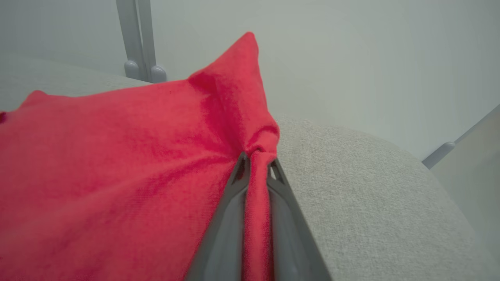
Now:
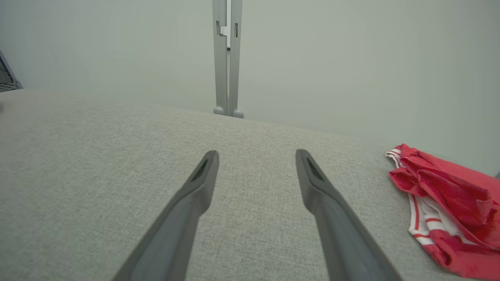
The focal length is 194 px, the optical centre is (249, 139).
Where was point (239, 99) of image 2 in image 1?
[156, 50]
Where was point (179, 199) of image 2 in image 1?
on the gripper
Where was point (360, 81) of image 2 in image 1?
[304, 41]
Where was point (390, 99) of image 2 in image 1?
[335, 67]
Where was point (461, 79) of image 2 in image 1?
[412, 49]
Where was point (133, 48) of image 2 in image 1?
out of view
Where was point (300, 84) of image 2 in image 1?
[233, 38]
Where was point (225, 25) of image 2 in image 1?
out of view
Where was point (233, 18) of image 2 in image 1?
out of view
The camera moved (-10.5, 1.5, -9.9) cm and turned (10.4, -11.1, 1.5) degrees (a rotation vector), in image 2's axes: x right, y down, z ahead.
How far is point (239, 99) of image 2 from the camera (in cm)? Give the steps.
Match in image 1: (156, 50)
Lens distortion: small
Without the rotation = (156, 50) rotated by (-10.4, 11.1, -1.5) degrees = (201, 96)
Shift in x = 201 - 239 = -38 px
Pixels from centre = 201 - 249 = -48 px
Depth = (focal length × move right - pixels from centre × move ahead) / shift = (194 × (-10.5) - (-48) × (-9.9)) / (-38) = (-2037 - 475.2) / (-38) = -2512.2 / (-38) = 66.1 cm
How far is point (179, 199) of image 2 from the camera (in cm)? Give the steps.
Match in image 1: it moves with the camera, so can't triangulate
Depth ≈ 7.5 cm
